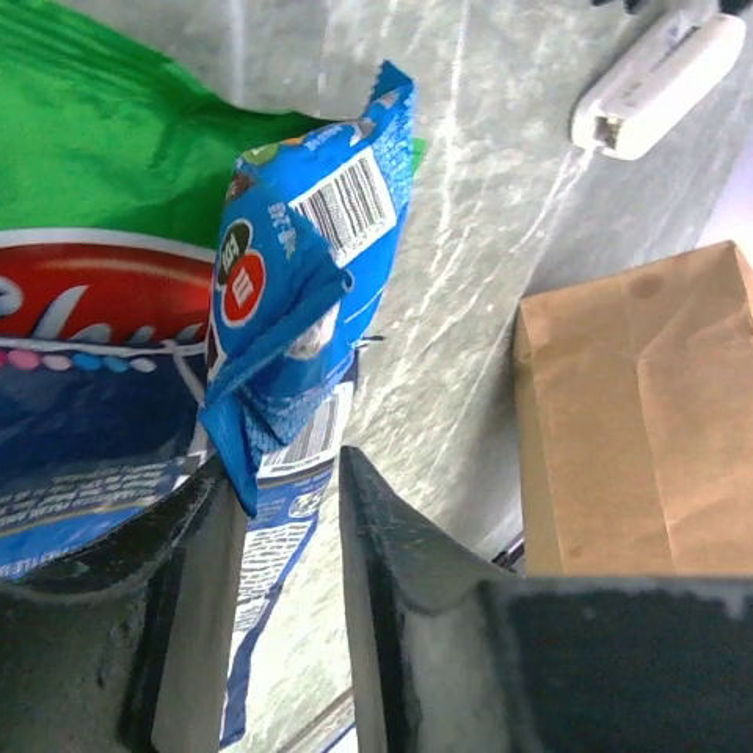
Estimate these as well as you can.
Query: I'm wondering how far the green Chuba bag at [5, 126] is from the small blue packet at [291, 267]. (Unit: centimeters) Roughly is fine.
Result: around 6 cm
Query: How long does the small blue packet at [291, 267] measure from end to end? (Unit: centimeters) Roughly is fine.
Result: around 9 cm
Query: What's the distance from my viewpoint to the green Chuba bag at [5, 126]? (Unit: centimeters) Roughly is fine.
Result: around 12 cm
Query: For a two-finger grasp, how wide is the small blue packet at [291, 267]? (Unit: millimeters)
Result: around 43 mm
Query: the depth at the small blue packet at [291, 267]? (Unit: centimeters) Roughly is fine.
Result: around 13 cm
